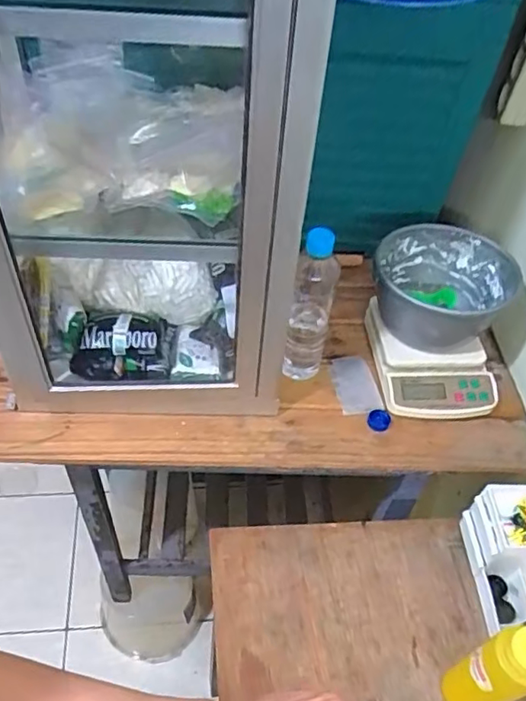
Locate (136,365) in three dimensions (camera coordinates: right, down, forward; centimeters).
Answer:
(-17.1, 2.6, 76.3)

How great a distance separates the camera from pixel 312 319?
0.812 m

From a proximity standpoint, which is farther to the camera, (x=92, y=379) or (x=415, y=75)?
(x=415, y=75)

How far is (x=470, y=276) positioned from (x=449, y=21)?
318 millimetres

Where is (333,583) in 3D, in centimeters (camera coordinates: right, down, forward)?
(9.2, 31.0, 72.1)

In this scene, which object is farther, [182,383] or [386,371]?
[386,371]

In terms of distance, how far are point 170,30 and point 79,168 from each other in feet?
0.720

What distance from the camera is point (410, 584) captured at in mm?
735

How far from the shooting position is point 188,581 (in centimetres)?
121.9

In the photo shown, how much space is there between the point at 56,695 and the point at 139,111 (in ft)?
2.027

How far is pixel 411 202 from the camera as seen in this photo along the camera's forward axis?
3.419 feet

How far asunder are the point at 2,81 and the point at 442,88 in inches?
22.99

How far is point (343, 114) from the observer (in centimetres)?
88.5

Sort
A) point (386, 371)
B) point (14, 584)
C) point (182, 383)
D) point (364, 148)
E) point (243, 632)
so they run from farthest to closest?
point (14, 584), point (364, 148), point (386, 371), point (182, 383), point (243, 632)

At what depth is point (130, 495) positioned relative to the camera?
5.126 ft

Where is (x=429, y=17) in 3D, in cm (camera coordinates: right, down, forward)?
(19.3, -38.1, 76.3)

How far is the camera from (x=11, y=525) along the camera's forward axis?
4.847 ft

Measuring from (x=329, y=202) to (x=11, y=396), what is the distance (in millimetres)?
610

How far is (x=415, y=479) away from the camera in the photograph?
87.7 cm

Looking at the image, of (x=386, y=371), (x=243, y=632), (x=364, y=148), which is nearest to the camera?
(x=243, y=632)

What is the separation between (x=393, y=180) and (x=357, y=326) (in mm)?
259

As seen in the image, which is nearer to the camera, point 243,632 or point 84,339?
point 243,632

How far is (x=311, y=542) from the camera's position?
0.760 metres
